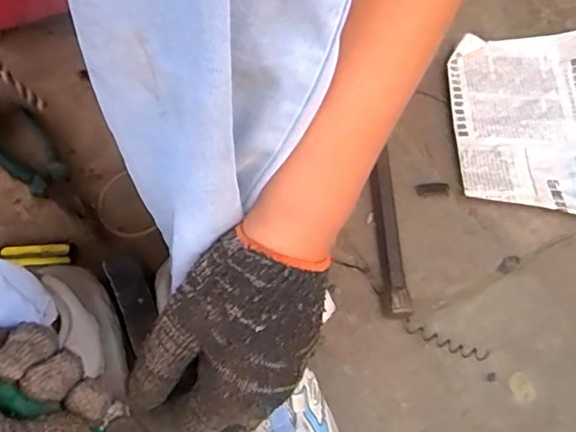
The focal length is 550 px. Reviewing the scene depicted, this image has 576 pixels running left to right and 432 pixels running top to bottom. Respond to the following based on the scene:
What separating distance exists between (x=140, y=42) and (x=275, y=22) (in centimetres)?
5.2

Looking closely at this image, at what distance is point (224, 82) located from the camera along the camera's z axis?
20.1 centimetres

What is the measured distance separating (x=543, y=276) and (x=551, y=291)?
16 mm

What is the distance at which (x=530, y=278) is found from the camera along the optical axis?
48.6cm

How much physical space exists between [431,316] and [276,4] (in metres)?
0.34

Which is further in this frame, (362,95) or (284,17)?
(362,95)

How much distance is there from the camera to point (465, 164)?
0.52m

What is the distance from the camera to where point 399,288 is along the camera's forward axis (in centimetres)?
47.0

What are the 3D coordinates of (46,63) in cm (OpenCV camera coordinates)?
(-26.8, -16.9, 60.3)

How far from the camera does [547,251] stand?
0.51m

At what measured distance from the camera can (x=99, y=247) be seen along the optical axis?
0.49 meters

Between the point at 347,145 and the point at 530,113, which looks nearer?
the point at 347,145

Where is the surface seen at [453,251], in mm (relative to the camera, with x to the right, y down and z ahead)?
(149, 32, 501)

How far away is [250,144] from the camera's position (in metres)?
0.26

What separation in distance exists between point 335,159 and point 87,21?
0.408 ft

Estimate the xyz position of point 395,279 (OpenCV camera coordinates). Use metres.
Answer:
(0.092, 0.055, 0.477)

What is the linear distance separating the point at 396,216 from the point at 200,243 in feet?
0.90

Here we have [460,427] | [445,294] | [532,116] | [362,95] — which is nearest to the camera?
[362,95]

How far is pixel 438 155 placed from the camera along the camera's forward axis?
1.790 feet

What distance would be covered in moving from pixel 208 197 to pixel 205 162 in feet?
0.07

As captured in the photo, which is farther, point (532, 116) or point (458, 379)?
point (532, 116)

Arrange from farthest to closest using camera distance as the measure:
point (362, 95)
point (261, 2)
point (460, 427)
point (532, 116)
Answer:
point (532, 116)
point (460, 427)
point (362, 95)
point (261, 2)

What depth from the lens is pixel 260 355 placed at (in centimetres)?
26.4
